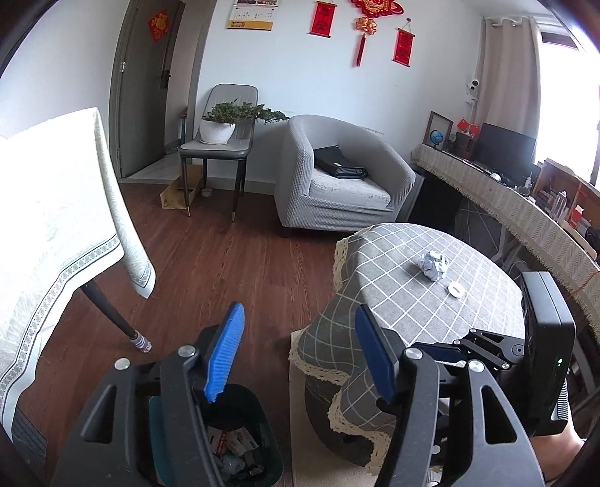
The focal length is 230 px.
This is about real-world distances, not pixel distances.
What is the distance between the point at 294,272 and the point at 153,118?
228.4cm

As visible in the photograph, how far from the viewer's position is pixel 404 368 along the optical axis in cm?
7.5

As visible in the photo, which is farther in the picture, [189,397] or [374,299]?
[374,299]

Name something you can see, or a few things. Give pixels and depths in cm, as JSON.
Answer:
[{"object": "checked tablecloth", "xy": [431, 318], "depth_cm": 26.4}]

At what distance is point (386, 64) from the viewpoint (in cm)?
118.0

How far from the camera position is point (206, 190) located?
1.575 m

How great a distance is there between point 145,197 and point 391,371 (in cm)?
184.5

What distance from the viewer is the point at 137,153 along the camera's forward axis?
1.789 metres

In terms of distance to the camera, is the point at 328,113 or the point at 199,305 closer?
the point at 199,305

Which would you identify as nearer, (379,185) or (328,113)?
(379,185)

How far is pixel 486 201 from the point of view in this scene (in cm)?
91.2

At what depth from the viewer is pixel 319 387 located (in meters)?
0.525

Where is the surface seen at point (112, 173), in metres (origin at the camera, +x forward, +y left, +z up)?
(0.304, 0.340, 0.138)

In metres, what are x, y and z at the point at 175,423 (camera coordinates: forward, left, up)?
(0.046, 0.036, -0.052)

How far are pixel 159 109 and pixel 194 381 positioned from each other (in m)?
2.831

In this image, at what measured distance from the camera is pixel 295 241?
1.289 m

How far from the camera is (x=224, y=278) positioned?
0.961m

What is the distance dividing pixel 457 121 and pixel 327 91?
3.779 ft
